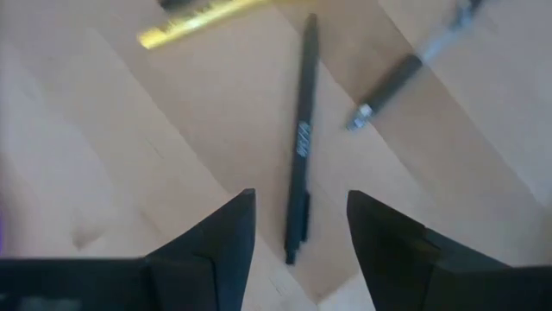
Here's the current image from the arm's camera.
<question>How far in front of the end effector tip, along its axis, is the black pen at [299, 197] (inches)? No need to be exact.</question>
<answer>2</answer>
<question>Check whether the end effector's approach axis comes within 0.5 inches of the black pen at [299, 197].</question>
<answer>no</answer>
